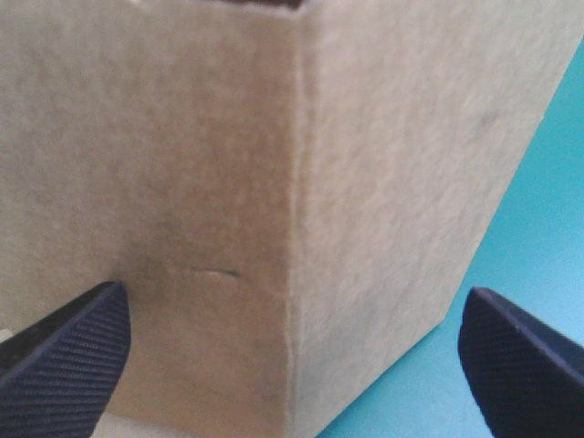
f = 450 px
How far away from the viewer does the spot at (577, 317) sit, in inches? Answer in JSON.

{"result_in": 8.9}

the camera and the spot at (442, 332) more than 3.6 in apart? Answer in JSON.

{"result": true}

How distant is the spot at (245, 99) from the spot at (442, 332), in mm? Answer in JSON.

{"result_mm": 197}

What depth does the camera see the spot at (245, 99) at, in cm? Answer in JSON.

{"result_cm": 7.1}

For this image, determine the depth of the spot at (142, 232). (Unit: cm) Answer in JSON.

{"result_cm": 10.4}

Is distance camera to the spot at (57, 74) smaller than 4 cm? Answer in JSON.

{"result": false}

